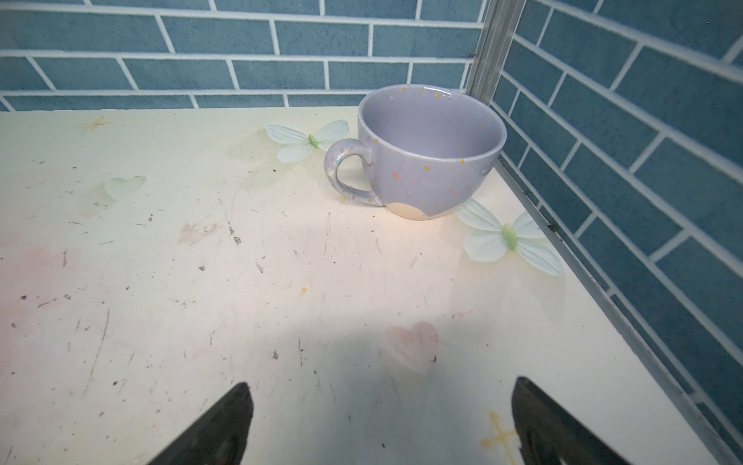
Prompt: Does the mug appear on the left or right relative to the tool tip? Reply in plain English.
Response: For the mug, it's right.

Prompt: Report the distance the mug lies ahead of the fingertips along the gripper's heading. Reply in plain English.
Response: Something like 22.4 centimeters.

